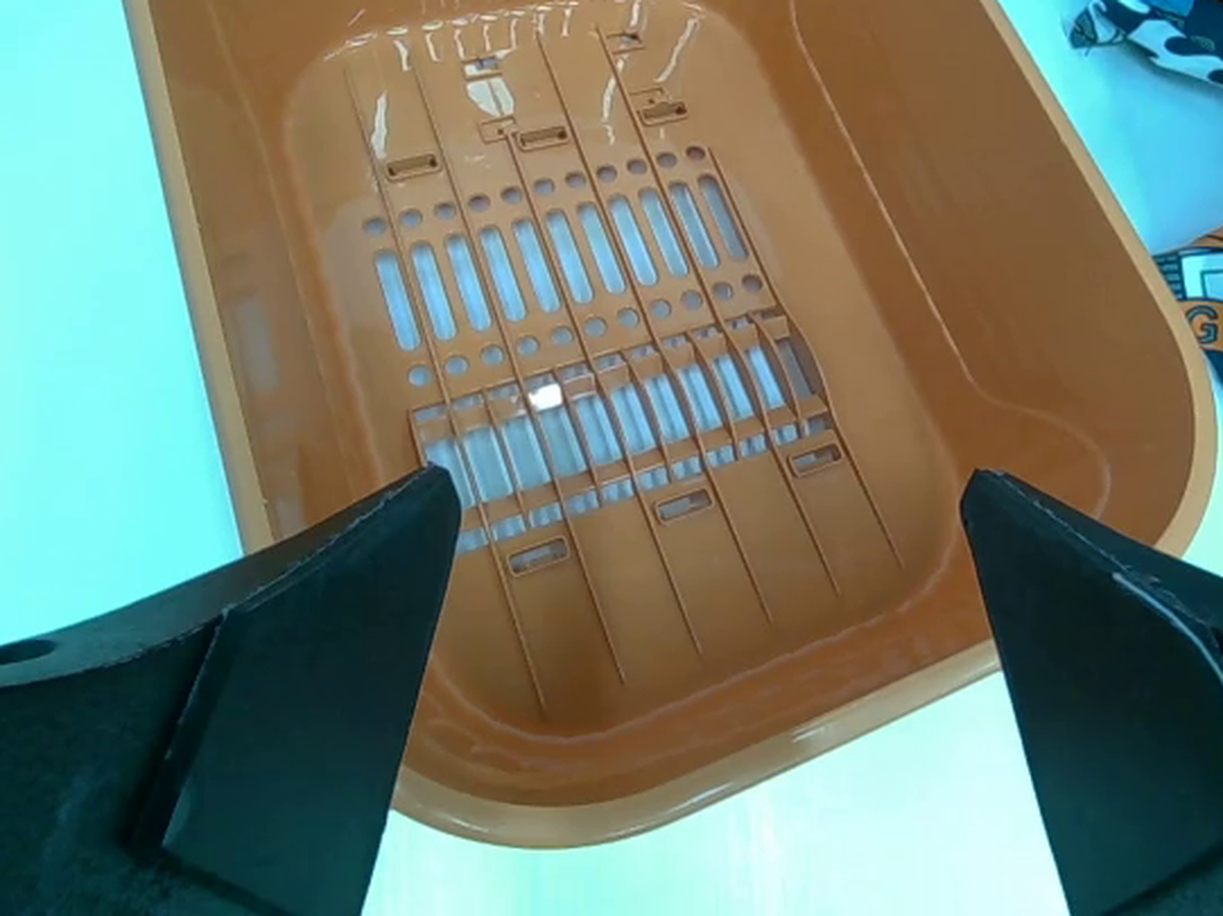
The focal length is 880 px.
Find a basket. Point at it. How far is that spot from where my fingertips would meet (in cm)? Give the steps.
Where the fingertips would meet: pixel (715, 496), depth ≈ 14.9 cm
Basket: pixel (1020, 283), depth ≈ 33.4 cm
Ahead = object depth - fingertip depth = 33.4 - 14.9 = 18.5 cm
Right of the fingertips ≈ 11.3 cm
Down from the fingertips ≈ -5.6 cm
Distance = √(ahead² + right² + down²) = √(18.5² + 11.3² + (-5.6)²) = 22.4 cm
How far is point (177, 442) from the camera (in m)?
0.363
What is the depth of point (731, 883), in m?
0.343
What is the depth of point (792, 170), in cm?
44.9
